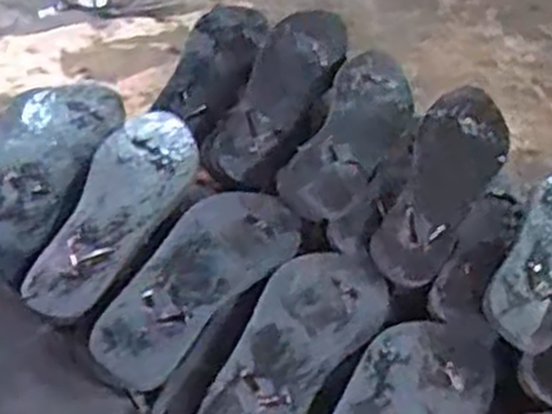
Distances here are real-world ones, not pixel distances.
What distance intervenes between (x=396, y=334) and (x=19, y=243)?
342 mm

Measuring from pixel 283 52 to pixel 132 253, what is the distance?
0.327 m

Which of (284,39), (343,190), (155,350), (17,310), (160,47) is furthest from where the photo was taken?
(160,47)

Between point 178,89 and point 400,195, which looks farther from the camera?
point 178,89

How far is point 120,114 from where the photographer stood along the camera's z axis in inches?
35.41

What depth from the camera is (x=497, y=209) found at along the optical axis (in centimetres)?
82.0

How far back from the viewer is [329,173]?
2.726 feet

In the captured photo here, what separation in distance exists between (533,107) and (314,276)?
1.859 ft

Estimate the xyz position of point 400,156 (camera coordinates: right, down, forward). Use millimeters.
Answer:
(124, -50, 837)

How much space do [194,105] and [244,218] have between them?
208 millimetres

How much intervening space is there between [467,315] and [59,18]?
2.386 ft

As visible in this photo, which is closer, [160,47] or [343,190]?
[343,190]

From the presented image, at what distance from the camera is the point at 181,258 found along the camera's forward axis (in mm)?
740

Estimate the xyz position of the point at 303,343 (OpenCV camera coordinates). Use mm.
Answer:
(23, 112, 689)

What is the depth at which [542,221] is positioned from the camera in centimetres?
77.0

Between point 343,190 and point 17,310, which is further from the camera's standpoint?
point 343,190

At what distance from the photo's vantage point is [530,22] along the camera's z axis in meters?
1.449

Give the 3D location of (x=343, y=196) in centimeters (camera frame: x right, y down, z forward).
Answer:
(6.7, -1.0, 83.0)

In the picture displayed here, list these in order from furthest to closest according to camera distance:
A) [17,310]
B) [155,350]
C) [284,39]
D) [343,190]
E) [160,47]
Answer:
[160,47], [284,39], [343,190], [17,310], [155,350]

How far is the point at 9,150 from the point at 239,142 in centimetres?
23.5

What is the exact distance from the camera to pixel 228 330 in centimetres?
71.1

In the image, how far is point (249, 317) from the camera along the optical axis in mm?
705

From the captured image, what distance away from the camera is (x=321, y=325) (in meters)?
0.711
